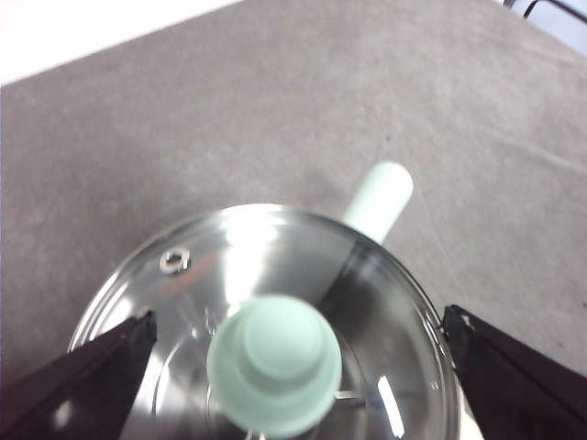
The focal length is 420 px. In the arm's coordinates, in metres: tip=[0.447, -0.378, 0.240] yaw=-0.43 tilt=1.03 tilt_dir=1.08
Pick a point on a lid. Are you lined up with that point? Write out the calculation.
Lid: pixel (267, 321)
Spot straight below the gripper: (297, 348)
Error right in the picture ~ -0.011 m
Error up in the picture ~ 0.007 m
Picture right, in the arm's axes = (cos(yaw), sin(yaw)) = (cos(-0.43), sin(-0.43)) = (0.909, -0.417)
Picture up, in the arm's axes = (-sin(yaw), cos(yaw)) = (0.417, 0.909)
Move = error right * picture right + error up * picture up = -0.011 * (0.909, -0.417) + 0.007 * (0.417, 0.909) = (-0.007, 0.011) m
Goal = tip + move = (0.447, -0.378) + (-0.007, 0.011) = (0.440, -0.367) m
Length of the move = sqrt((-0.007)**2 + 0.011**2) = 0.013 m
Lined up (within 0.02 m)? 0.013 < 0.02, so yes
